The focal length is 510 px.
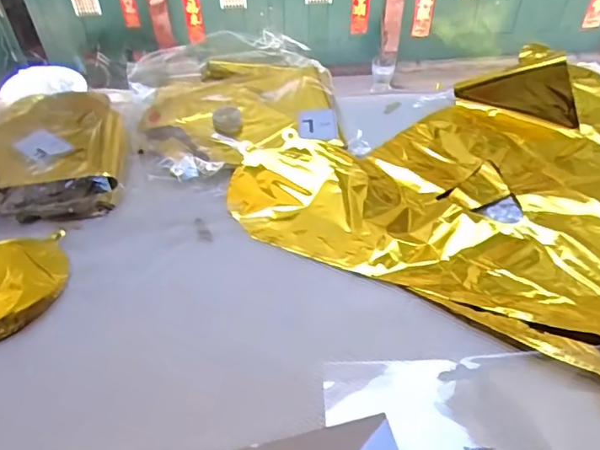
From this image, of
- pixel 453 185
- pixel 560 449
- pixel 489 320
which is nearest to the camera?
pixel 560 449

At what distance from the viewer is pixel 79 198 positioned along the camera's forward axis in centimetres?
48.4

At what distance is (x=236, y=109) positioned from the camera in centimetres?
55.0

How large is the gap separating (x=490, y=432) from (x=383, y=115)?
1.233 ft

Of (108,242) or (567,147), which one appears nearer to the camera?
(108,242)

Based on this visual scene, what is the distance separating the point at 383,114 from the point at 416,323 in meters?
0.291

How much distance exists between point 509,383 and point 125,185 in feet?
1.248

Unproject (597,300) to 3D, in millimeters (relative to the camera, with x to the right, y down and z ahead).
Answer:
(230, 58, 409)

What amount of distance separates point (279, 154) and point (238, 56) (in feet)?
0.548

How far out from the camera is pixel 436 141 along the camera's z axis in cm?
54.7

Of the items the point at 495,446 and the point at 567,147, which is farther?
the point at 567,147

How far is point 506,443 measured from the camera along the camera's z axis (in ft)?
1.128

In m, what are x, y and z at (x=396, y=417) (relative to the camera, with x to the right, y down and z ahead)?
(0.065, 0.131, 0.351)

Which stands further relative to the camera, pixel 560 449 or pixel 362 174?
pixel 362 174

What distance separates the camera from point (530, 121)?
0.548m

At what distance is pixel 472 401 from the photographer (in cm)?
36.1

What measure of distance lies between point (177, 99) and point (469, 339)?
1.355ft

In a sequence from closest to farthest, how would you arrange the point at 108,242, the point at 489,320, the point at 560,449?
the point at 560,449 → the point at 489,320 → the point at 108,242

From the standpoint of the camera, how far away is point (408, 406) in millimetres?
356

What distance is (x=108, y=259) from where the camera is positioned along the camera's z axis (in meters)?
0.442

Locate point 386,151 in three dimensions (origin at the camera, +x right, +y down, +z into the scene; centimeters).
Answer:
(9.0, -7.7, 54.0)

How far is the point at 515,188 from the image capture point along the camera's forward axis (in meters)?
0.492
